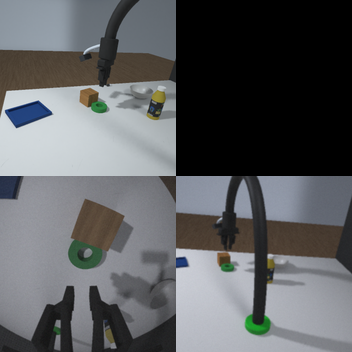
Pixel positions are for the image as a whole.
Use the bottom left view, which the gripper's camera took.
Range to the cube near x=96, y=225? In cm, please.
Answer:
13.4
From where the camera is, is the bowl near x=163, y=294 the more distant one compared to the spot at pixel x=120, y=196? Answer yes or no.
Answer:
yes
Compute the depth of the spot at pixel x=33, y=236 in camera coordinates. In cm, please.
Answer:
19.7
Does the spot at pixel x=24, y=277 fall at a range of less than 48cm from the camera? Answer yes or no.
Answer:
yes
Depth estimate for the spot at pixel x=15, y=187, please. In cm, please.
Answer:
12.9
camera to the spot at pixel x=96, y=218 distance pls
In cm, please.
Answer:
13.0
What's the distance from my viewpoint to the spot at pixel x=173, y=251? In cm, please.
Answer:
22.0
